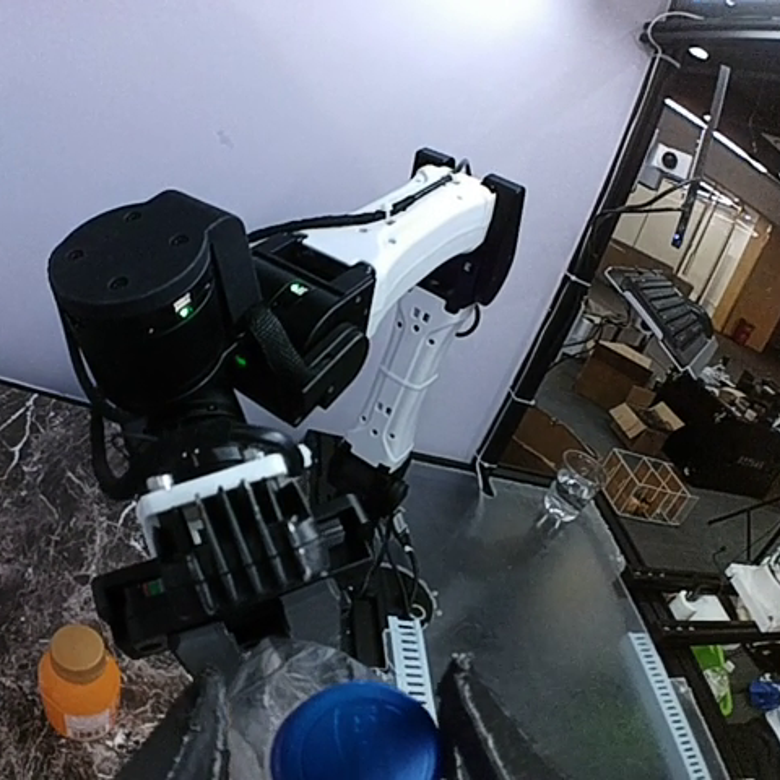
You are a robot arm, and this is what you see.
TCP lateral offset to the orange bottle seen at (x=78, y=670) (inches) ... left 6.5
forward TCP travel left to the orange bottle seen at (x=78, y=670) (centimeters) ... 15.0
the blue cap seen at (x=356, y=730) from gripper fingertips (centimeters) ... 1.4
